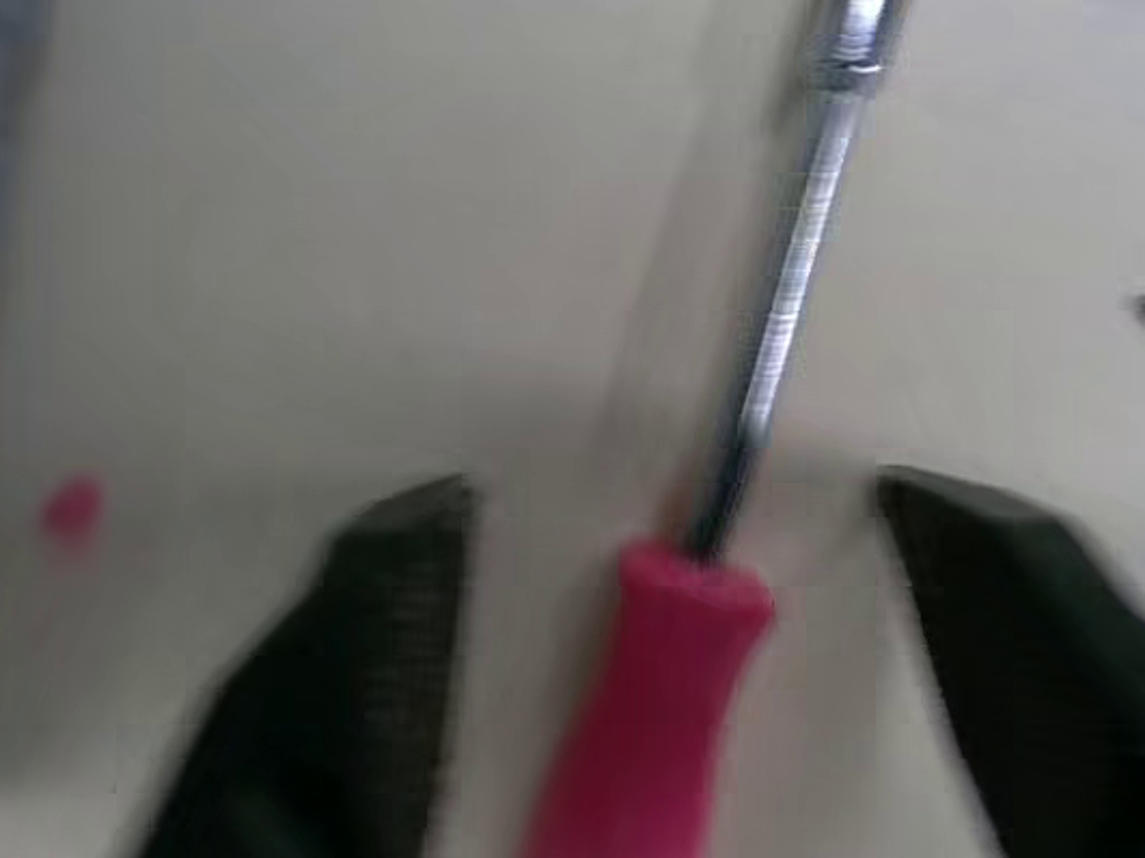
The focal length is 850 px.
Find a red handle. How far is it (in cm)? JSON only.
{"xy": [615, 846], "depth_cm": 9.7}
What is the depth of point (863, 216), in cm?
9.3
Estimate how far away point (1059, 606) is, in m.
0.072
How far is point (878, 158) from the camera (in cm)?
9.3
